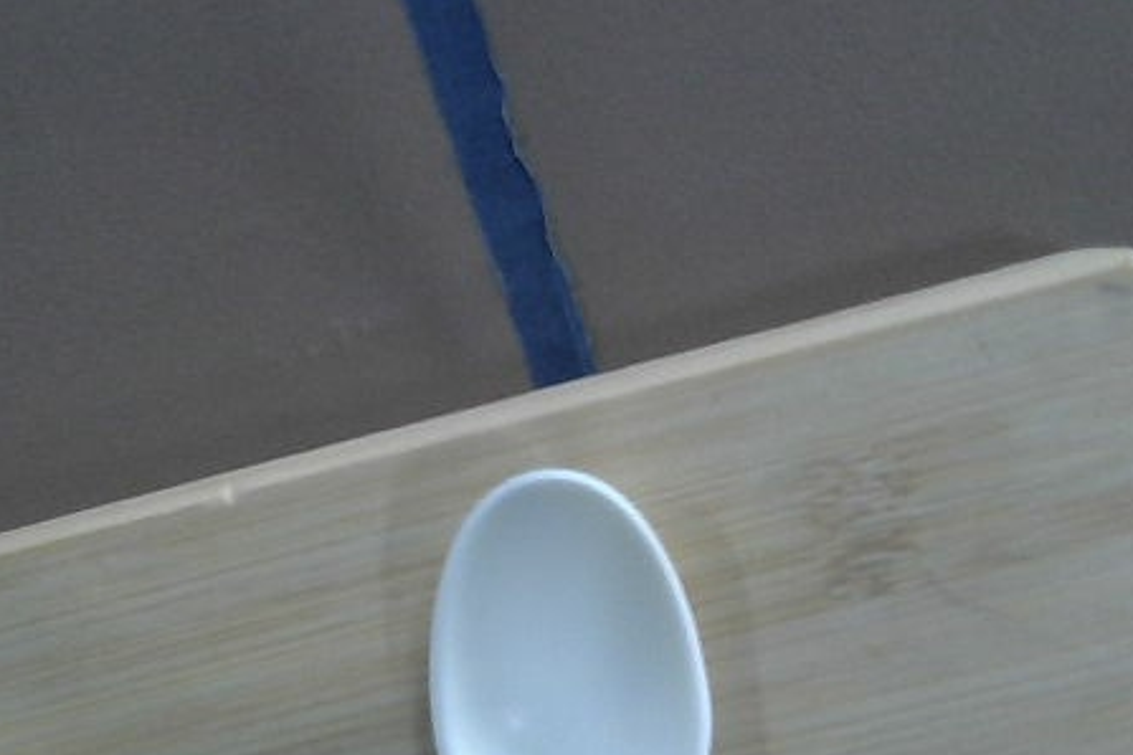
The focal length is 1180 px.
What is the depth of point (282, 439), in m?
0.166
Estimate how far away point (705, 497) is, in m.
0.151
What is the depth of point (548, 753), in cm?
14.8
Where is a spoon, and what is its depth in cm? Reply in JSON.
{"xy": [566, 662], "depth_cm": 14.8}
